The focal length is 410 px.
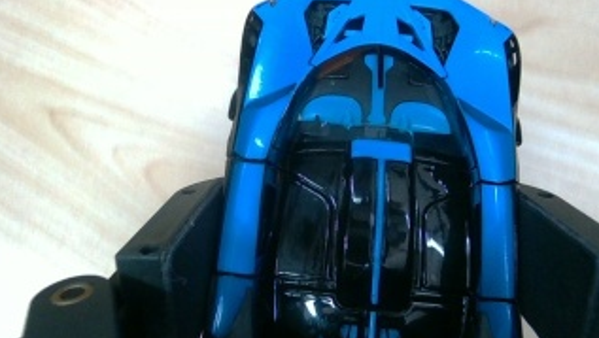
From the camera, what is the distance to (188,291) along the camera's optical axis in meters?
0.07

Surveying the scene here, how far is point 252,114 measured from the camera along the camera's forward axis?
0.287 feet

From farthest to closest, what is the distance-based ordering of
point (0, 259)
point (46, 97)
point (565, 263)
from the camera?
point (46, 97), point (0, 259), point (565, 263)

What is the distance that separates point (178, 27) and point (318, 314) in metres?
0.14

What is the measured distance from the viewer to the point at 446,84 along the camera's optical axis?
8.6cm

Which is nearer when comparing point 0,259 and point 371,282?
point 371,282

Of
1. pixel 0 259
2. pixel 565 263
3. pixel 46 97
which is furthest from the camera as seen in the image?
pixel 46 97

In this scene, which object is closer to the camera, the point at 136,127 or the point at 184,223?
the point at 184,223

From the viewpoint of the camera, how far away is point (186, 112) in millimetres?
158

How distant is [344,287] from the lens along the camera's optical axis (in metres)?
0.08

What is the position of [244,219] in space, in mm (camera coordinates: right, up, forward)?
(-11, -10, 83)

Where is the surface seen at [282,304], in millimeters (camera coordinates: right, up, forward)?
(-3, -27, 81)

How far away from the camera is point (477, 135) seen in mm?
83

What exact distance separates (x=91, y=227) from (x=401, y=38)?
12.0cm

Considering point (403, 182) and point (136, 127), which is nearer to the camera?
point (403, 182)

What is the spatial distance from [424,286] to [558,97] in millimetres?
116

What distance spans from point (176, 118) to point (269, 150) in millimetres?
84

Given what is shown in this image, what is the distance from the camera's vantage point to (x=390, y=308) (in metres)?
0.08

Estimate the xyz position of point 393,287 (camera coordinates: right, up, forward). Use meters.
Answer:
(0.018, -0.023, 0.078)

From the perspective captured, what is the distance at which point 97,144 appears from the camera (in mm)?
156

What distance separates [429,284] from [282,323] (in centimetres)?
3.0

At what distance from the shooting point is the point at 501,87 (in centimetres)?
8.5

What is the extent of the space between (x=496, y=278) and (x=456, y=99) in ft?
0.12
